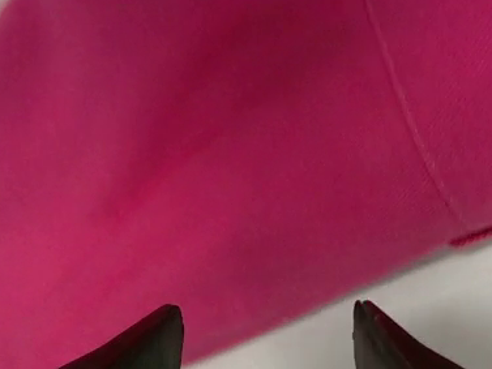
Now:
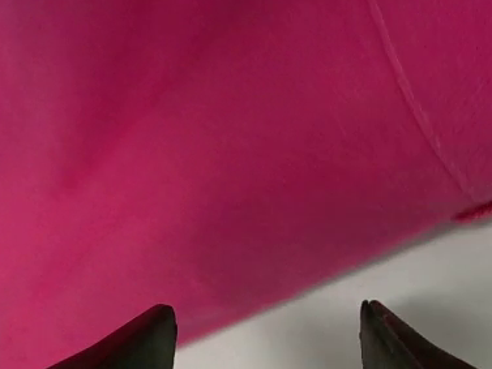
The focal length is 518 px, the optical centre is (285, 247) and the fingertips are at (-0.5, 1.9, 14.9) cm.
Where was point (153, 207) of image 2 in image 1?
[186, 236]
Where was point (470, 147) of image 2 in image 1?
[465, 187]
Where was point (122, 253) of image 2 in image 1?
[153, 276]
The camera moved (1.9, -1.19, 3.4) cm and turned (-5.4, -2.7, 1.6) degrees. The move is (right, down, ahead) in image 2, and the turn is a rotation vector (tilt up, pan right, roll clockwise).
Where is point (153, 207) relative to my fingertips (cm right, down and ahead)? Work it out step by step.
Match in image 1: (186, 236)
Lens distortion: small
With the camera's turn undone = (186, 236) rotated by (5.4, 2.7, -1.6) degrees = (210, 190)
Shift in x = 210 - 153 = 57 px
Pixels from centre = 210 - 285 = -75 px
Depth = (focal length × move right - pixels from centre × move ahead) / shift = (518 × 1.9 - (-75) × 3.4) / 57 = (984.2 - (-255)) / 57 = 1239.2 / 57 = 21.7 cm
Right of the camera = (x - centre x) × depth / focal length = (153 - 285) × 21.7 / 518 = -5.5 cm
Down from the camera = (y - centre y) × depth / focal length = (207 - 247) × 21.7 / 518 = -1.7 cm
Offset = (right, down, depth) - fingertips = (-5.5, -1.7, 21.7) - (-0.5, 1.9, 14.9) = (-5.0, -3.6, 6.8) cm
Is that point where the fingertips would close? no
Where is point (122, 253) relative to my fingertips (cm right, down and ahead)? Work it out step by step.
Match in image 1: (153, 276)
Lens distortion: small
With the camera's turn undone = (153, 276) rotated by (5.4, 2.7, -1.6) degrees = (179, 230)
Shift in x = 179 - 122 = 57 px
Pixels from centre = 179 - 285 = -106 px
Depth = (focal length × move right - pixels from centre × move ahead) / shift = (518 × 1.9 - (-106) × 3.4) / 57 = (984.2 - (-360.4)) / 57 = 1344.6 / 57 = 23.6 cm
Right of the camera = (x - centre x) × depth / focal length = (122 - 285) × 23.6 / 518 = -7.4 cm
Down from the camera = (y - centre y) × depth / focal length = (253 - 247) × 23.6 / 518 = 0.3 cm
Offset = (right, down, depth) - fingertips = (-7.4, 0.3, 23.6) - (-0.5, 1.9, 14.9) = (-6.9, -1.6, 8.7) cm
Is that point where the fingertips would close? no
